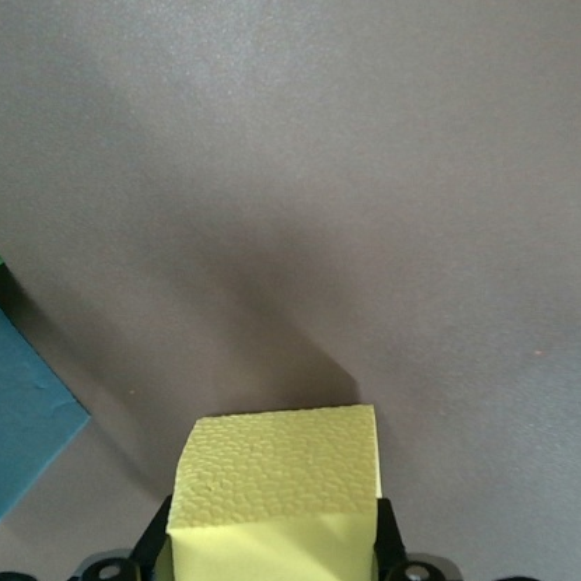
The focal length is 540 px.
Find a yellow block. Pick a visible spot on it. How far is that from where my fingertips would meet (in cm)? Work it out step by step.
Where the fingertips would meet: at (277, 544), depth ≈ 16.4 cm
Yellow block: at (273, 511), depth ≈ 13.2 cm
Forward = object depth - fingertip depth = 13.2 - 16.4 = -3.2 cm
Right of the fingertips ≈ 0.1 cm
Down from the fingertips ≈ -2.0 cm
Straight-line distance = √(forward² + right² + down²) = √((-3.2)² + 0.1² + (-2.0)²) = 3.8 cm
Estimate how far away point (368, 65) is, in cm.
15.7
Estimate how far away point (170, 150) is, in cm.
16.6
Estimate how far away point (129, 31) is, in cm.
15.6
